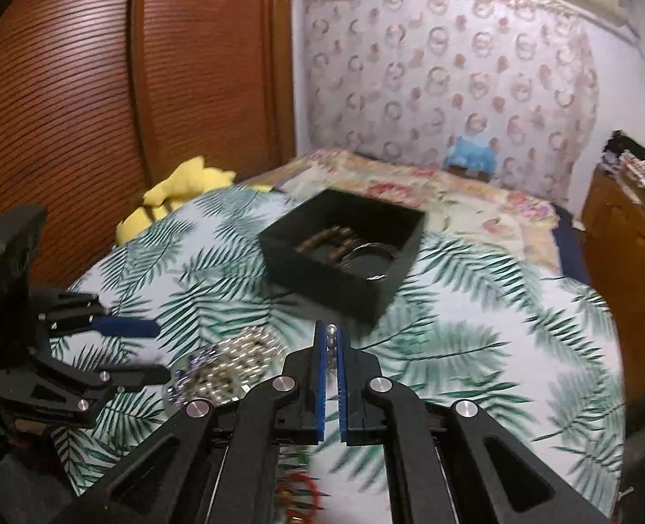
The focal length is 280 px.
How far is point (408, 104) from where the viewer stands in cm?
172.1

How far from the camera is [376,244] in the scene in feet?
1.019

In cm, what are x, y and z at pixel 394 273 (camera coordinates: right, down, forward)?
(6.0, 1.0, 22.5)

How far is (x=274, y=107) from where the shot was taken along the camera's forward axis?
50.25 inches

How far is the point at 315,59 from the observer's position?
1834 millimetres

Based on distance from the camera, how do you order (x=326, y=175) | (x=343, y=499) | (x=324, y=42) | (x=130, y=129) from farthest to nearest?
(x=324, y=42) → (x=326, y=175) → (x=130, y=129) → (x=343, y=499)

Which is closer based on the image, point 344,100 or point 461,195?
point 461,195

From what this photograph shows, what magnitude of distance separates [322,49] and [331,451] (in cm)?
244.7

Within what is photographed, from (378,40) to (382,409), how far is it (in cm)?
225.7

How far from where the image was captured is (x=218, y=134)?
104.7 cm

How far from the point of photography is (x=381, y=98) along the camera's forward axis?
1.796m

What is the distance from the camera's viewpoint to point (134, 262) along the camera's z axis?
13.13 inches

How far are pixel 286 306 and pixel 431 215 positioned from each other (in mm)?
867

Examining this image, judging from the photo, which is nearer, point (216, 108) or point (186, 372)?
point (186, 372)

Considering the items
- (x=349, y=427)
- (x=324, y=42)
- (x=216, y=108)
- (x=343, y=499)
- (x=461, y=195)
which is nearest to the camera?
(x=349, y=427)

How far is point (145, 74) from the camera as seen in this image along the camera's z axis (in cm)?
63.5

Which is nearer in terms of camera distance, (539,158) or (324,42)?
(539,158)

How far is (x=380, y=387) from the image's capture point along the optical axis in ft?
0.249

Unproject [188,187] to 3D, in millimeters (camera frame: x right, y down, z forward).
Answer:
(-377, -207, 684)

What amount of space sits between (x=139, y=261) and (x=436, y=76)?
2050 mm

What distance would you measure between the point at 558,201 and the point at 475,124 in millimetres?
840

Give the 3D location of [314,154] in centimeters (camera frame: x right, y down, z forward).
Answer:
(-4.7, -60.9, 147.3)

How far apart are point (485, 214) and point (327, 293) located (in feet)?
3.319
